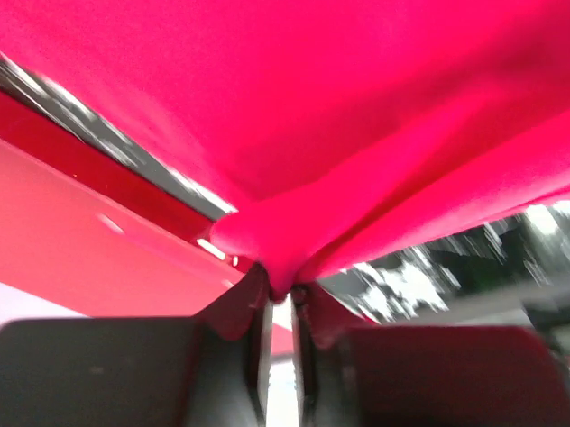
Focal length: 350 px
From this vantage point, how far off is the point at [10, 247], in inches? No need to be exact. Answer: 10
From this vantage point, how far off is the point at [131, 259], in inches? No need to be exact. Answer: 9
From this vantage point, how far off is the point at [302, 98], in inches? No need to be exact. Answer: 5
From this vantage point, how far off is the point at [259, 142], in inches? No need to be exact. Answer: 6
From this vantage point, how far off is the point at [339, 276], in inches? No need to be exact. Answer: 9
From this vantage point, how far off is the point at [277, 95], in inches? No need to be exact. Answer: 5
